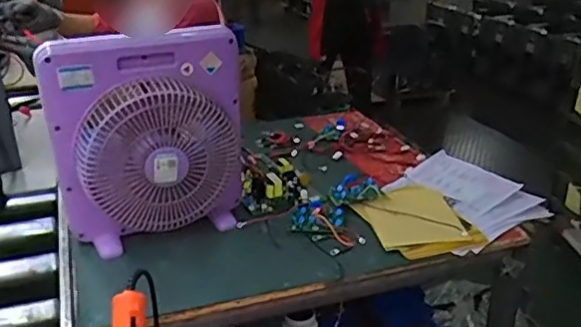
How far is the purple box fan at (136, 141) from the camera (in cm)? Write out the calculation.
Opposite edges: (116, 34), (116, 257)
True span ≈ 37.6 cm
Span in pixels = 257 - 34 = 223 px
Focal length ≈ 610 px
Distance = focal length * true span / span in pixels = 610 * 37.6 / 223 = 102.9 cm
